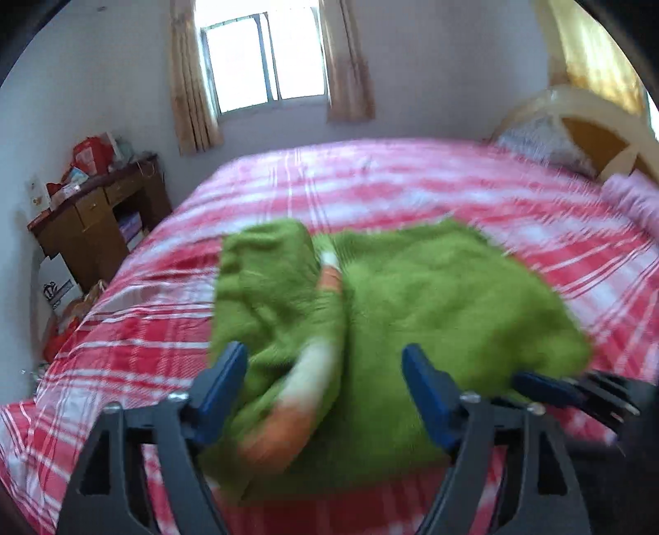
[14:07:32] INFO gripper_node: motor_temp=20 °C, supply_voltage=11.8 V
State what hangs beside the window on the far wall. Curtains hang on both sides of the window.
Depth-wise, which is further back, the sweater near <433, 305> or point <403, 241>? Point <403, 241>.
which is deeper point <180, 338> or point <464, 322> Point <180, 338>.
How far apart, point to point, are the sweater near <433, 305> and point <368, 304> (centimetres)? Approx. 5.7 cm.
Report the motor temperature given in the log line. The motor temperature is 20 °C.
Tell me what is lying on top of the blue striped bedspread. The bedspread is red and white plaid; a green knitted garment lies on it.
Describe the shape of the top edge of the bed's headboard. Curved, like an arch
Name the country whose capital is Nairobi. Kenya
